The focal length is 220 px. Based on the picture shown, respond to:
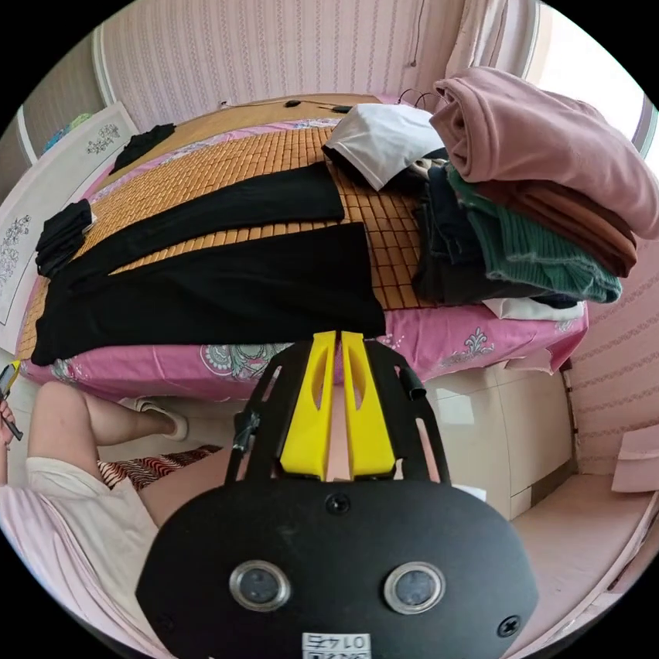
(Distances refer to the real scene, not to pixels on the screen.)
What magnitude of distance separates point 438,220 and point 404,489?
1.000 ft

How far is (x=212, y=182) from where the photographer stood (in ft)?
1.52

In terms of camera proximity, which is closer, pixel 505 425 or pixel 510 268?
pixel 510 268

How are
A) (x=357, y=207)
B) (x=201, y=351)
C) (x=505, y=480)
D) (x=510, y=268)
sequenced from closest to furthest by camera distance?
(x=510, y=268) < (x=201, y=351) < (x=357, y=207) < (x=505, y=480)

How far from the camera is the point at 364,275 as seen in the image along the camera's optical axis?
0.30 metres

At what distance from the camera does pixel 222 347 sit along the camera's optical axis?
28.4 centimetres

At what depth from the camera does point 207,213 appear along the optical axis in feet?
1.26

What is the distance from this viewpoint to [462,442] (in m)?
0.65

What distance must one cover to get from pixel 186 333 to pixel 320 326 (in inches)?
7.86

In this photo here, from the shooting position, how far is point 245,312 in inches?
11.45

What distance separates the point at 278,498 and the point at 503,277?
0.938 feet

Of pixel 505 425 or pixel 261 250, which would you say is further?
pixel 505 425

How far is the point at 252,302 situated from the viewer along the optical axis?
11.63 inches

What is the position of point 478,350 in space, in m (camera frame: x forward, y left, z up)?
(0.306, -0.245, -0.034)

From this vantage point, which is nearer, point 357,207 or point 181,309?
point 181,309

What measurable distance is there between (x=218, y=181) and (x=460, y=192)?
0.57 meters

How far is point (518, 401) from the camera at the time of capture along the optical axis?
68.8 cm

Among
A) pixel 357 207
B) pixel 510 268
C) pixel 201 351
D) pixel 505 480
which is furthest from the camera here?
pixel 505 480

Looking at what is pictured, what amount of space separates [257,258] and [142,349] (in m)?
0.25

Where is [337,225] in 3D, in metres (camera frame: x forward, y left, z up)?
(0.338, -0.012, 0.173)

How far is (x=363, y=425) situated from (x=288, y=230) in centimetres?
36.2

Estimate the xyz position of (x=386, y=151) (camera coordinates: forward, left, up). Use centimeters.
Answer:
(34.1, -11.0, 35.6)

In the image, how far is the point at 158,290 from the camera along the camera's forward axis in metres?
0.30
